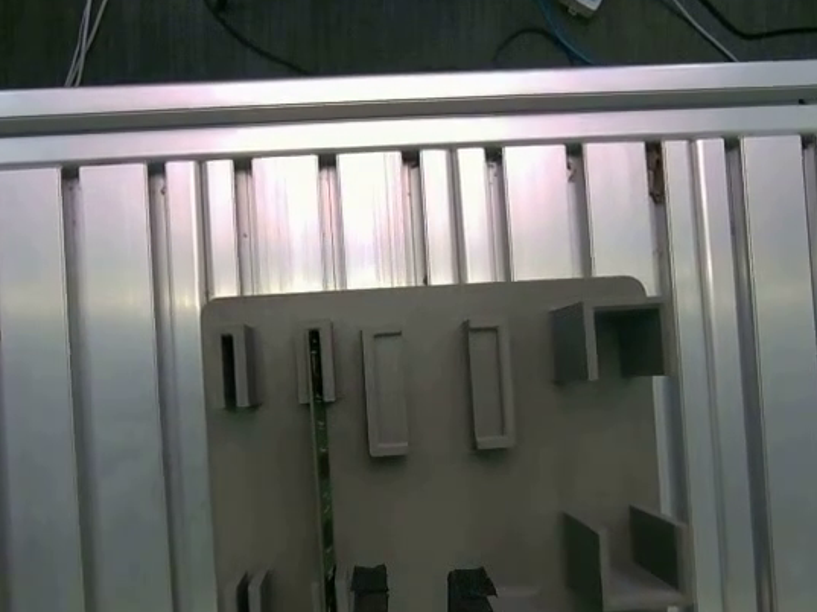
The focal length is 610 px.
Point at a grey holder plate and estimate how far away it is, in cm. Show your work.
Position in the image: (490, 449)
Edges: (214, 503), (656, 480)
Apparent size = √((656 - 214)² + (503 - 480)²) = 443 px
True size ≈ 20.3 cm
Distance from the camera = focal length × true size / apparent size = 610 × 20.3 / 443 = 28.0 cm
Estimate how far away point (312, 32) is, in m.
1.125
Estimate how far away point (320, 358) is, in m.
0.255
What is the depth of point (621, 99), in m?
0.292
